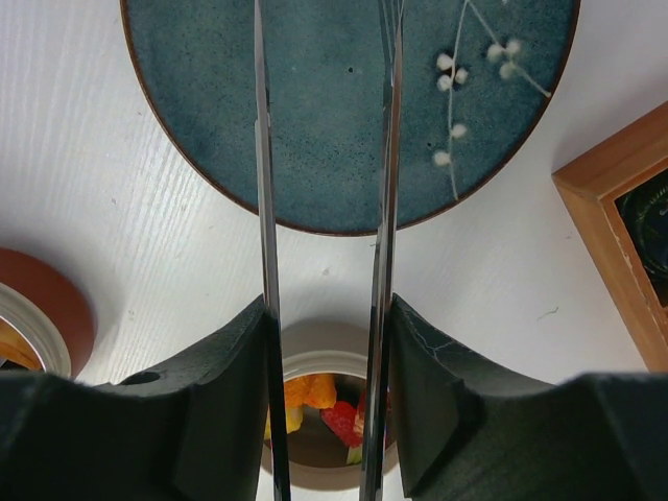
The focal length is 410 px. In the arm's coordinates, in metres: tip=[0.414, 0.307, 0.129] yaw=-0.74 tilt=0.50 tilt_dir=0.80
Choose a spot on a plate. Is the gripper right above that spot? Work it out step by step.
Plate: at (485, 60)
Going straight down, the gripper lands at: (326, 222)
Error right in the picture ≈ 0.082 m
Error up in the picture ≈ 0.085 m
Picture right, in the arm's axes = (cos(yaw), sin(yaw)) = (cos(-0.74), sin(-0.74)) = (0.738, -0.674)
Picture up, in the arm's axes = (-sin(yaw), cos(yaw)) = (0.674, 0.738)
Move = error right * picture right + error up * picture up = 0.082 * (0.738, -0.674) + 0.085 * (0.674, 0.738) = (0.118, 0.007) m
New position = tip + move = (0.414, 0.307) + (0.118, 0.007) = (0.532, 0.314) m
Distance to move = sqrt(0.118^2 + 0.007^2) = 0.118 m
Lined up (within 0.02 m)? 0.118 >= 0.02, so no
